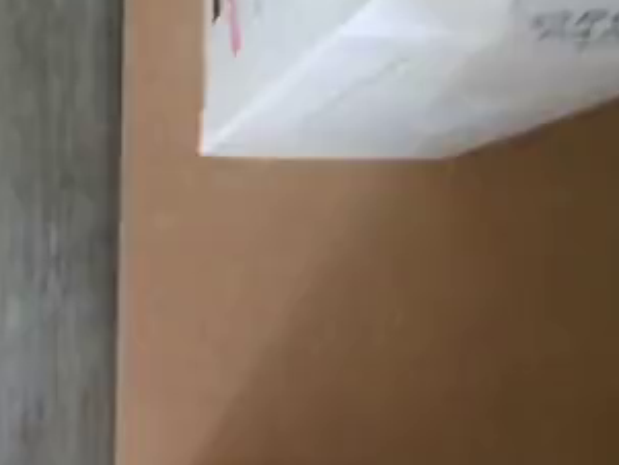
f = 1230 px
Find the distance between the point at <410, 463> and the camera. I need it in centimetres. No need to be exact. 31
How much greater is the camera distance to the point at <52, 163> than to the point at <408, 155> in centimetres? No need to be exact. 6
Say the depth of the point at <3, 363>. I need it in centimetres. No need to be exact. 36
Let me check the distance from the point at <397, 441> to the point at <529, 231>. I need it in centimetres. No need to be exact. 6
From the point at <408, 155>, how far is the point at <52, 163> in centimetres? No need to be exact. 12
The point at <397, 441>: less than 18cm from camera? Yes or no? No
